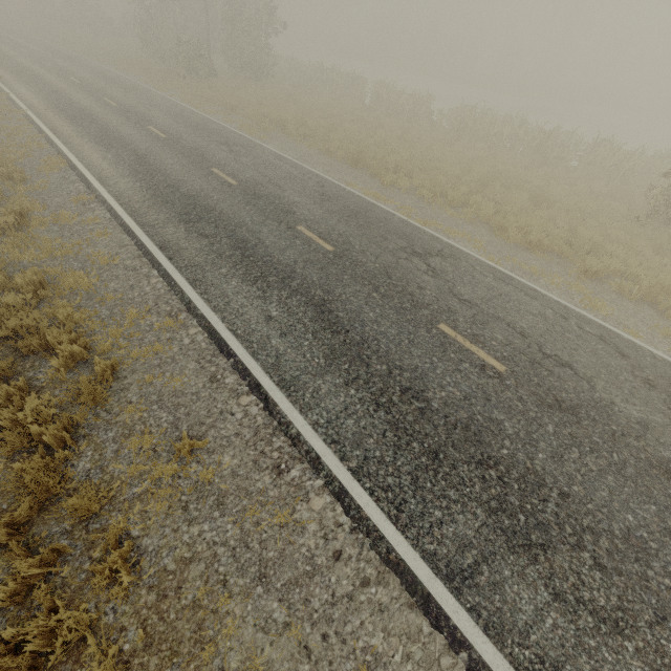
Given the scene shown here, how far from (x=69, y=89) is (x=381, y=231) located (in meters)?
20.7

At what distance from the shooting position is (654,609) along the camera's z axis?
3.77 meters

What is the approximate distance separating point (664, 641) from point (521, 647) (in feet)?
5.20

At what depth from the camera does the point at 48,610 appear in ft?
10.7

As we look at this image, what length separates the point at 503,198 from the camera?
1303 cm

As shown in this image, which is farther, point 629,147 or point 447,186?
point 629,147

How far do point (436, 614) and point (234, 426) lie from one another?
3.45m

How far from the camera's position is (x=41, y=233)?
8375 mm

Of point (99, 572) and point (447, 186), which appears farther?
point (447, 186)

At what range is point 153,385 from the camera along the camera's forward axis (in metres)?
5.50

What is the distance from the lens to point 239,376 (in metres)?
5.76

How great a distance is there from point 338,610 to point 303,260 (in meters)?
6.71

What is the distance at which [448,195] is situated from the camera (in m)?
13.0

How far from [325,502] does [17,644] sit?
129 inches

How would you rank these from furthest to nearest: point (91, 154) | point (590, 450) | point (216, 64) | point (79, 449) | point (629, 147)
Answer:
1. point (216, 64)
2. point (629, 147)
3. point (91, 154)
4. point (590, 450)
5. point (79, 449)

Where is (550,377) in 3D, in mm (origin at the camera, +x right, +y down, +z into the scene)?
(3981, 785, 6199)

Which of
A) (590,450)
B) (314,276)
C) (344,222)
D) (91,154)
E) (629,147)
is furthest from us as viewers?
(629,147)

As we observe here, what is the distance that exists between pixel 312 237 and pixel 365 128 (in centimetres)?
1492

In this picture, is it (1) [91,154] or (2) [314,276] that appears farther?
(1) [91,154]

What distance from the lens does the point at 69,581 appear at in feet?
11.5

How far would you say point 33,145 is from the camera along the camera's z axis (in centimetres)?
1243

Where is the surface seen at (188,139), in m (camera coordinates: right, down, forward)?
(-6.20, -8.23, 14.12)
